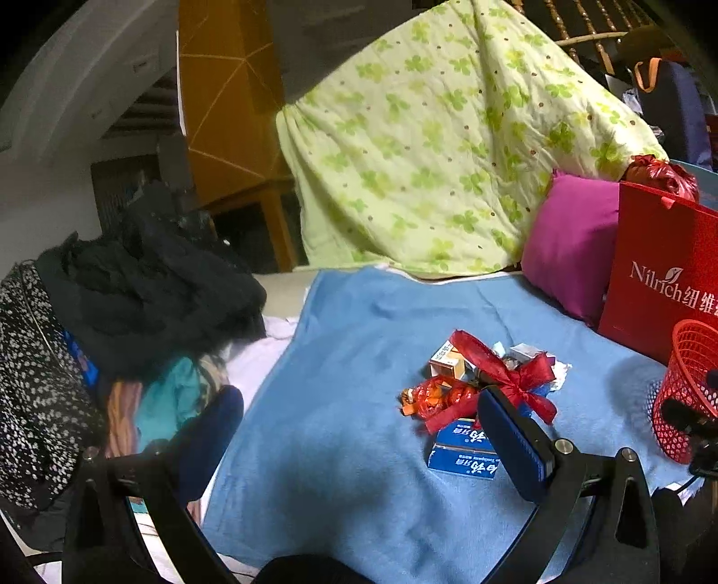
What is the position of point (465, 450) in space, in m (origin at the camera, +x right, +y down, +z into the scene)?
(0.135, 0.180, 0.300)

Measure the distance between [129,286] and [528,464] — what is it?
83.7 centimetres

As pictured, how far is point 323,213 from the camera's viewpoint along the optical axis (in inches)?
44.71

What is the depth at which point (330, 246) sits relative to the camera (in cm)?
119.4

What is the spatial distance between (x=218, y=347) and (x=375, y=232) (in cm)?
67.3

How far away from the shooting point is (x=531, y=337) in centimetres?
50.7

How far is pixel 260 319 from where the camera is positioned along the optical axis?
2.712 ft

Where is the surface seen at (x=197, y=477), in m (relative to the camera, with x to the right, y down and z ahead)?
(-0.050, 0.052, 0.062)

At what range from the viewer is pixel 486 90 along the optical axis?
0.771 m

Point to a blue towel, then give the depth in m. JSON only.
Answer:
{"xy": [350, 360], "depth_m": 0.599}

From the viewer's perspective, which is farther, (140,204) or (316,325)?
(140,204)

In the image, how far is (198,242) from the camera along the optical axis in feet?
2.903

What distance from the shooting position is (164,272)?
22.94 inches

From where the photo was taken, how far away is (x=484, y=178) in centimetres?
93.9

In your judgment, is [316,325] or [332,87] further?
[332,87]

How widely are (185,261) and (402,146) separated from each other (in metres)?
0.900

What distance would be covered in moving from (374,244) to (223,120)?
2.740 ft

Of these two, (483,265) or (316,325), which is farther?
(483,265)
